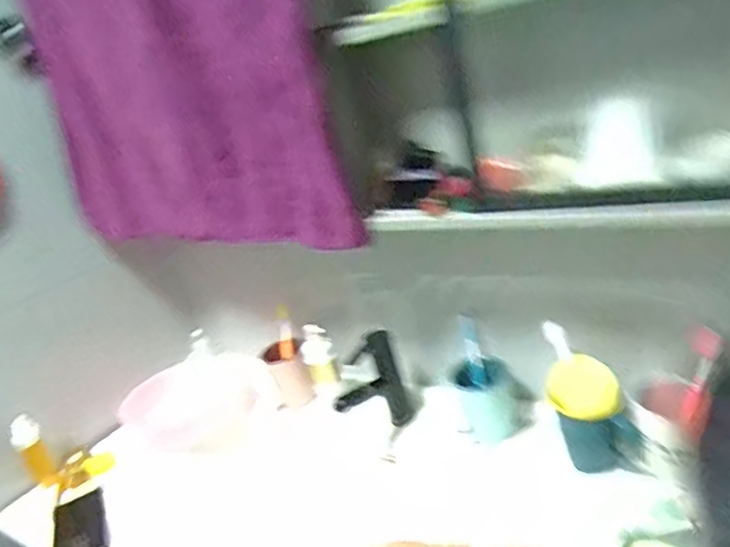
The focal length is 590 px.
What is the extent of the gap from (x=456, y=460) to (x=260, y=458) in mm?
439

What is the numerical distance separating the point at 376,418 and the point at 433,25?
24.71 inches

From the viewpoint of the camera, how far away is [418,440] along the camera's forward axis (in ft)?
3.055

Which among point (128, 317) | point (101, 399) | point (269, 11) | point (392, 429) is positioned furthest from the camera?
point (101, 399)

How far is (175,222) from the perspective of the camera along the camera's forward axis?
1.240m

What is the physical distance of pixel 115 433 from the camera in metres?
1.145

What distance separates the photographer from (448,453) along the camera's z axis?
89.5cm

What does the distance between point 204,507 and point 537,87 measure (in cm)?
97.1

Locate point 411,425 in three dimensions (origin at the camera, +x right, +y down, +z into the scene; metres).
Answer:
(0.074, 0.245, 0.951)

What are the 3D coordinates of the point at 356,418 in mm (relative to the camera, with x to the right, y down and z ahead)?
(-14, 253, 1034)

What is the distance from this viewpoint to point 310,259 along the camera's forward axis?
4.869 ft

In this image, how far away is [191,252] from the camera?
1063mm

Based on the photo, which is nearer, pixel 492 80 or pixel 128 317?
pixel 492 80

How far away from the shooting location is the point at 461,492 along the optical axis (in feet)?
2.969

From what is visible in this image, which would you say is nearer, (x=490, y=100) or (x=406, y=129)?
(x=490, y=100)

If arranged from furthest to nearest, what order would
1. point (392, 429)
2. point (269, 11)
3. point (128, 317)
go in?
point (128, 317), point (392, 429), point (269, 11)

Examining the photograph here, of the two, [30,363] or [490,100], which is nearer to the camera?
[490,100]

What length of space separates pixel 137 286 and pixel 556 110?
31.86 inches

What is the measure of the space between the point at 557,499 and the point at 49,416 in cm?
106.6

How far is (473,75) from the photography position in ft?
2.095

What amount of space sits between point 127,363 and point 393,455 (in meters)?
0.674

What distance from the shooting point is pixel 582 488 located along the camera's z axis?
85.5 centimetres

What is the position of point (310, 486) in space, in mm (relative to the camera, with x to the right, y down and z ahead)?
(-106, 409, 1136)
